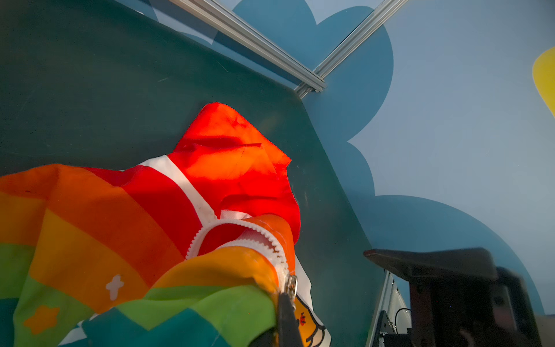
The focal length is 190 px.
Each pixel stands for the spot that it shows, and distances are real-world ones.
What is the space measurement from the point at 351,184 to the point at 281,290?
650mm

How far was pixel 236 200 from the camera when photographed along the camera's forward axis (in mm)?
268

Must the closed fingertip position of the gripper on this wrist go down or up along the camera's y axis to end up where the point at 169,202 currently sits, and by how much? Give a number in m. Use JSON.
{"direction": "up", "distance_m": 0.037}

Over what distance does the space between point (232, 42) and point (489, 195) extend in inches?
28.73

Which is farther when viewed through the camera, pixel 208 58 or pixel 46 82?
pixel 208 58

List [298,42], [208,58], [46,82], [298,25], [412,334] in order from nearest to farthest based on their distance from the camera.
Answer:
1. [412,334]
2. [46,82]
3. [208,58]
4. [298,25]
5. [298,42]

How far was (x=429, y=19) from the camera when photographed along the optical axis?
509mm

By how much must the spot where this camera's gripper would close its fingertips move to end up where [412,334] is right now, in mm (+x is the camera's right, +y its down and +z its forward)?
(120, 66, 72)

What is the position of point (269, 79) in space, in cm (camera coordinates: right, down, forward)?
(-1.2, -30.2, 58.2)

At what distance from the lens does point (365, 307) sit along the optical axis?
0.477m

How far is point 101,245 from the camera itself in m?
0.156

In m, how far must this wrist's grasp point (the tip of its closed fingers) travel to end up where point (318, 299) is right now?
0.318

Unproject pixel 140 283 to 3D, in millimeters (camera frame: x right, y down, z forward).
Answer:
(-115, 77, 167)

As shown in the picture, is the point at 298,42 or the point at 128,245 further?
the point at 298,42

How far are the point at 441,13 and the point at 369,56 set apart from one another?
172 millimetres

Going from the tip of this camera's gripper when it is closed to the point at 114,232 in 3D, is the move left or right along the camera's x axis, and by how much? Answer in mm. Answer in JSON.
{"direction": "left", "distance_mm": 133}

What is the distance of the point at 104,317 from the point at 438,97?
28.91 inches

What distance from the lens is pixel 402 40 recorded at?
545 mm

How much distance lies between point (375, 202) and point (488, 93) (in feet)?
1.205

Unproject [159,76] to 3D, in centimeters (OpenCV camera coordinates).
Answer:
(-17.4, -15.8, 29.5)

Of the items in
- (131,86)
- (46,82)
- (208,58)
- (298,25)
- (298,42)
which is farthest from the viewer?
(298,42)

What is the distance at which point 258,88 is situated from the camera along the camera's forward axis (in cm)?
50.8

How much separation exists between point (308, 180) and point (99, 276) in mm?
432

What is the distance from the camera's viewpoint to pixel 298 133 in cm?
58.0

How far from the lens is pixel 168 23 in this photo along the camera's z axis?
13.58 inches

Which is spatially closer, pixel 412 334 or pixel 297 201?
pixel 412 334

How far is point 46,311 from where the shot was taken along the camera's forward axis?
130 mm
